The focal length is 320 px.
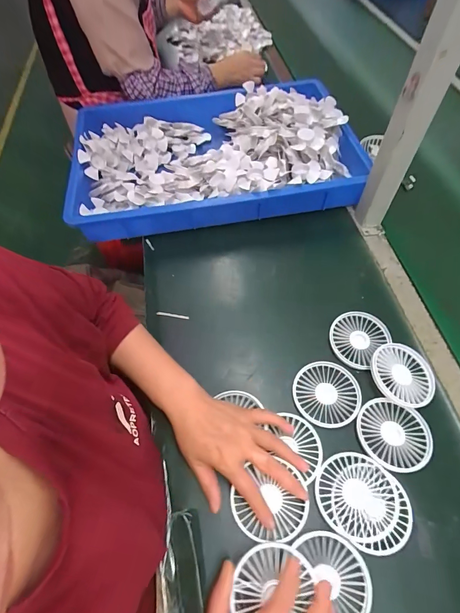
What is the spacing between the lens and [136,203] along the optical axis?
61.6 centimetres

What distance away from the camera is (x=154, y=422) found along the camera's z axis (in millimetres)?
436

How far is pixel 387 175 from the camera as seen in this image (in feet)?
1.738

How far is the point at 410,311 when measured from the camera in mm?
514

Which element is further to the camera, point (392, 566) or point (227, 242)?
point (227, 242)

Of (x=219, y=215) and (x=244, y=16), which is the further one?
(x=244, y=16)

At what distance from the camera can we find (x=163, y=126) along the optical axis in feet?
2.504

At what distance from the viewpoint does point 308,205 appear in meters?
0.606

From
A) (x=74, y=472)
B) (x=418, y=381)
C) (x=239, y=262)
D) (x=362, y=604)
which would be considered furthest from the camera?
(x=239, y=262)

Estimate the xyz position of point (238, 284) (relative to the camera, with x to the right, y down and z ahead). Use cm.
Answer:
(1.4, -3.9, 57.1)

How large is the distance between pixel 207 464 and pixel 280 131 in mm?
599

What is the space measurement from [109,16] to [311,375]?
0.901 meters

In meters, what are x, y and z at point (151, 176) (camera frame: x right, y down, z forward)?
(-0.157, -0.259, 0.641)

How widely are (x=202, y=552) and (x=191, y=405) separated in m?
0.161

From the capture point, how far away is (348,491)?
0.373 meters

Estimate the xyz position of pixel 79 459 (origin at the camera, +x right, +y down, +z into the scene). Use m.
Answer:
(-0.114, 0.116, 0.245)

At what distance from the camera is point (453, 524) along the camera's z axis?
14.21 inches

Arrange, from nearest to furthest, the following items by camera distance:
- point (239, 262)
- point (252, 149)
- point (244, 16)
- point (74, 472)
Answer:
1. point (74, 472)
2. point (239, 262)
3. point (252, 149)
4. point (244, 16)

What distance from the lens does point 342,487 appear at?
0.376 metres

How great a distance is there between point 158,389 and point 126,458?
0.110 m

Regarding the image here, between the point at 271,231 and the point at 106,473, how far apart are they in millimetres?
487

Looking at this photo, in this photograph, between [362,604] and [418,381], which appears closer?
[362,604]

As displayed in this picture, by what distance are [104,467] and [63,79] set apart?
103.2cm
